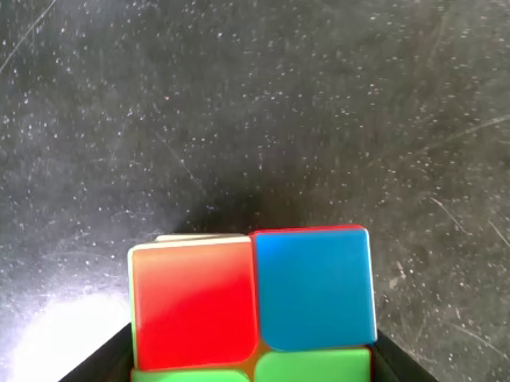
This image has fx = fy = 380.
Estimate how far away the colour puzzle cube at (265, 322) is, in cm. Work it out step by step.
Physical size ≈ 5.6 cm
Edges: (133, 325), (375, 321)
Size in the image = √((375 − 133)² + (325 − 321)²) = 242 px
Distance = focal length × physical size ÷ size in the image = 380 × 5.6 ÷ 242 = 8.8 cm
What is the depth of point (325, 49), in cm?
14.2
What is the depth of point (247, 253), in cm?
9.0
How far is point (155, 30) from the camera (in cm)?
13.7
